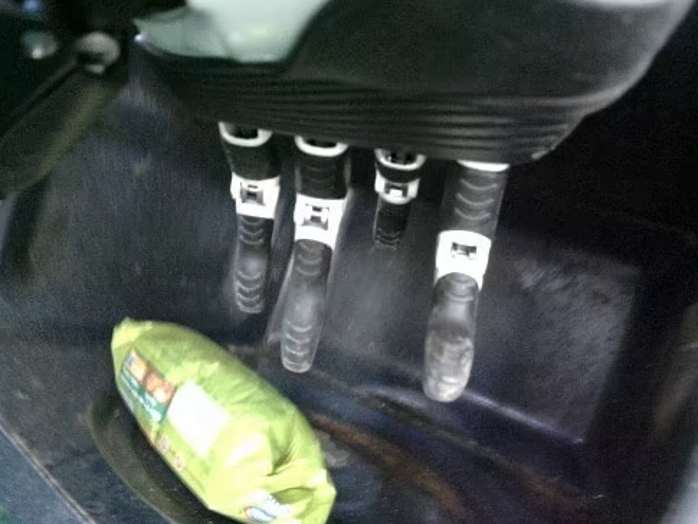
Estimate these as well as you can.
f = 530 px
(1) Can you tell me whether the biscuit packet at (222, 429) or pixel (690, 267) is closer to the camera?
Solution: The biscuit packet at (222, 429)
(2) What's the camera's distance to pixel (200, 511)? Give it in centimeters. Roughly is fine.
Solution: 19 cm
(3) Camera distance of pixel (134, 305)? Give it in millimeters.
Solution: 353 mm
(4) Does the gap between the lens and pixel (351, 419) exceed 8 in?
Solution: Yes
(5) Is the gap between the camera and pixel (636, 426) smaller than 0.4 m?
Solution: Yes
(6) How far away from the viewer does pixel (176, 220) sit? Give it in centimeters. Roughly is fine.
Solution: 37 cm
